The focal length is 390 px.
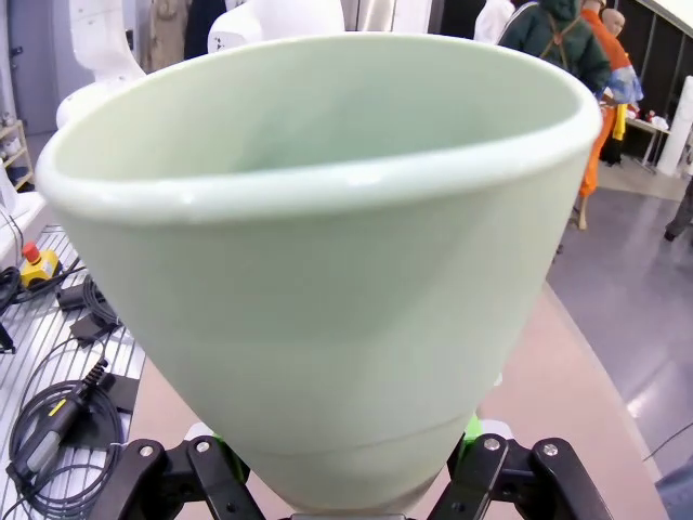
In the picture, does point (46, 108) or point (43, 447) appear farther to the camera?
point (46, 108)

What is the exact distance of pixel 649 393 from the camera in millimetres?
1397

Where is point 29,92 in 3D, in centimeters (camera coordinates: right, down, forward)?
(-343.5, -195.8, 288.9)

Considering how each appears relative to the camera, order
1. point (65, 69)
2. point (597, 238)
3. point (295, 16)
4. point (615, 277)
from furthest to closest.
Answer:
point (65, 69)
point (597, 238)
point (615, 277)
point (295, 16)

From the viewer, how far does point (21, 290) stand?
24.76 inches

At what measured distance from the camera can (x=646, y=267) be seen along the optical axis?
2216 mm

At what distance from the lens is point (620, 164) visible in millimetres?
3919

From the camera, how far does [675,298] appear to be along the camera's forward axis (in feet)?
6.468

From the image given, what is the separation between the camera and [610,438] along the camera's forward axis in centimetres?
38.4

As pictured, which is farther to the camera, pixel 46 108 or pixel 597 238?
pixel 46 108

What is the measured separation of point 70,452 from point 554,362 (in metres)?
0.708

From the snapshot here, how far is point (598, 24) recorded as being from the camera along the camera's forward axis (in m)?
1.337

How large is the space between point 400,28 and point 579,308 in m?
3.024

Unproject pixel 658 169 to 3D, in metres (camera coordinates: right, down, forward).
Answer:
(4.322, -1.463, 4.138)

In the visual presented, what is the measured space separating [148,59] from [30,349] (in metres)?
3.294

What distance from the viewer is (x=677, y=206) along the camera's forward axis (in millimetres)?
3266

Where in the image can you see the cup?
(326, 272)

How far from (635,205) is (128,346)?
4056 mm
